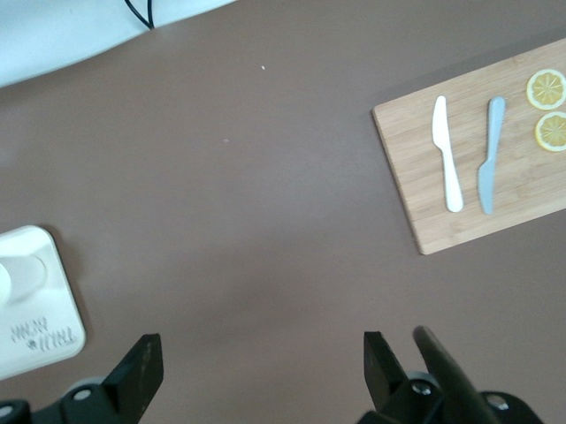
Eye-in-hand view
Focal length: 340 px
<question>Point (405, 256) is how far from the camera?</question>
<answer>20.8 in.</answer>
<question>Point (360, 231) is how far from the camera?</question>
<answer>20.9 in.</answer>
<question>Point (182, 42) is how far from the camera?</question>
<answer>21.0 in.</answer>
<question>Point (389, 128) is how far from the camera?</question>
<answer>20.1 in.</answer>
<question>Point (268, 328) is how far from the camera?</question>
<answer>21.4 in.</answer>
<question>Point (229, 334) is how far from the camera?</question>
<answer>21.6 in.</answer>
